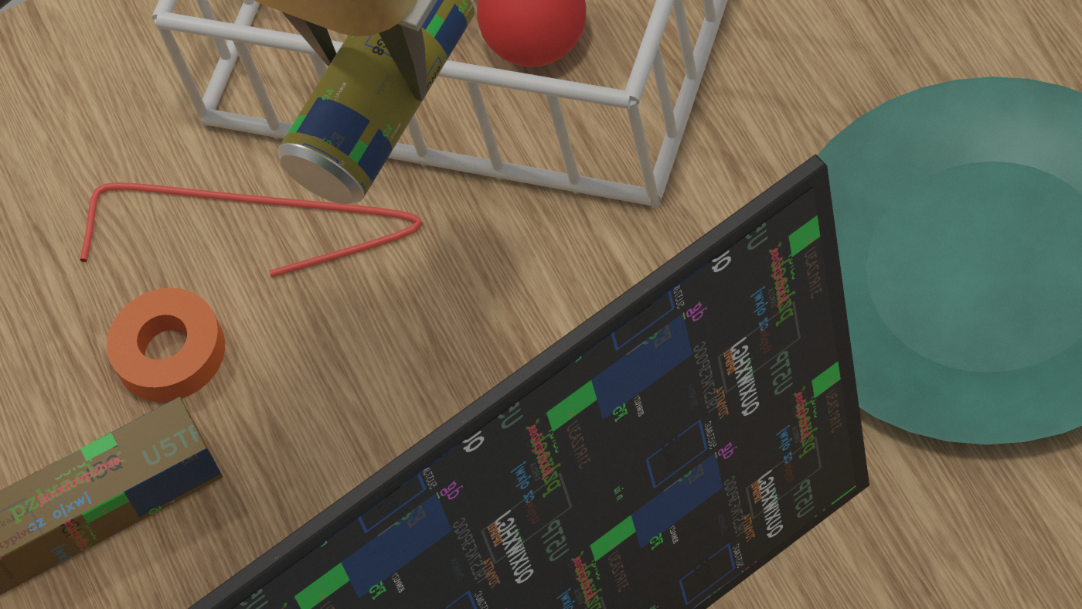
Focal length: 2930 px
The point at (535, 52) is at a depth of one hundred eighty-six centimetres.
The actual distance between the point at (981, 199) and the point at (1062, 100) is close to eight centimetres.
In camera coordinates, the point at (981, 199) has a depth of one hundred seventy-nine centimetres.
